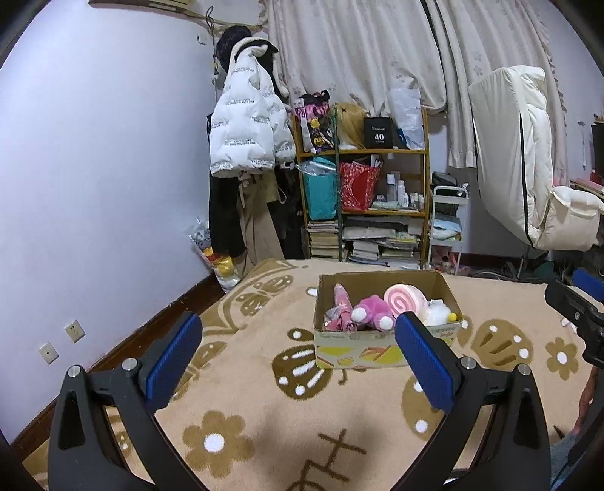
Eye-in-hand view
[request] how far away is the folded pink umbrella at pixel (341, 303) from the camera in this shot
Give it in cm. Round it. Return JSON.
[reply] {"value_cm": 36}
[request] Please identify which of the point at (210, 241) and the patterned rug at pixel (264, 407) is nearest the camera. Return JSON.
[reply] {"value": "patterned rug at pixel (264, 407)"}
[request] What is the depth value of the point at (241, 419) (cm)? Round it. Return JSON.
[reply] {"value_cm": 28}
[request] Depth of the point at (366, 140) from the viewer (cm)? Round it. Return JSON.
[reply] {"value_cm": 106}
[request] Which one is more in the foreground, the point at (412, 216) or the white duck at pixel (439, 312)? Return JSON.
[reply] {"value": "white duck at pixel (439, 312)"}
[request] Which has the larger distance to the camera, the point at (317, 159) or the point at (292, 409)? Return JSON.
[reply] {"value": "point at (317, 159)"}
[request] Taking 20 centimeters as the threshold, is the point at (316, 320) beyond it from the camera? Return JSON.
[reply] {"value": true}
